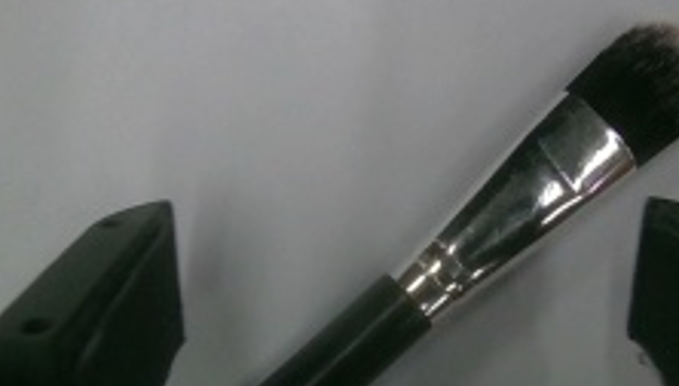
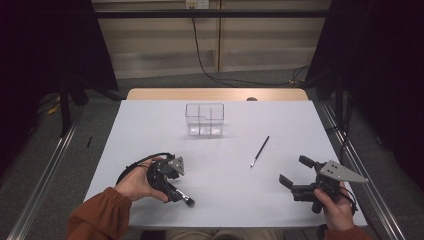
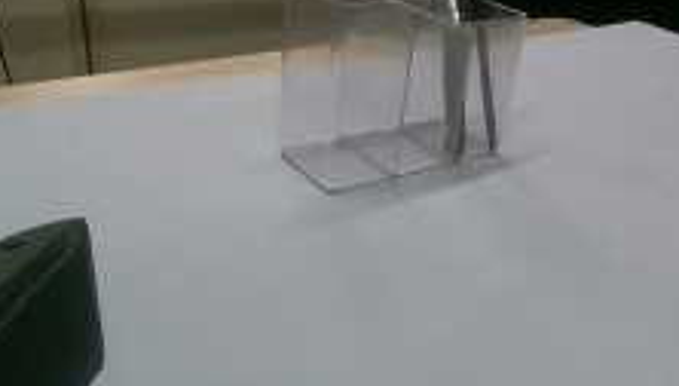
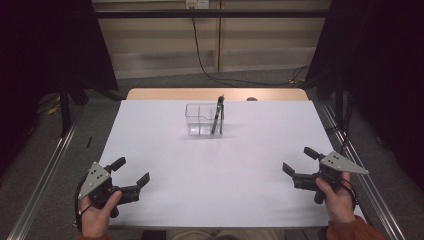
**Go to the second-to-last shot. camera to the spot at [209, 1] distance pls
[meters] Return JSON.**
{"value_m": 1.634}

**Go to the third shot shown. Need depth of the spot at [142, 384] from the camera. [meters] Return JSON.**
{"value_m": 0.227}

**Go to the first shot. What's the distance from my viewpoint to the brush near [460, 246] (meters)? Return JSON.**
{"value_m": 0.115}

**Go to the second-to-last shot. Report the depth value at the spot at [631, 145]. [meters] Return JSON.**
{"value_m": 0.435}

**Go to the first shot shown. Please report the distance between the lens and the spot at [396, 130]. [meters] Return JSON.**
{"value_m": 0.124}

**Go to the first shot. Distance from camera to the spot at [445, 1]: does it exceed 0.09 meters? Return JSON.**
{"value": true}

